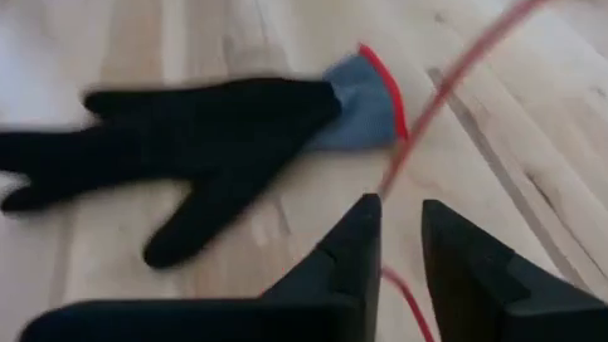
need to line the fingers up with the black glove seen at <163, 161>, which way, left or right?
left
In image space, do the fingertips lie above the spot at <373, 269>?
yes
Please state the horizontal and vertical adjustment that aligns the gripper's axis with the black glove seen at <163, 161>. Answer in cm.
12.1 cm left; 3.1 cm down
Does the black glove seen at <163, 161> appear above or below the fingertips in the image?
above
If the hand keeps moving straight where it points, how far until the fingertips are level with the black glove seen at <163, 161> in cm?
10.9 cm
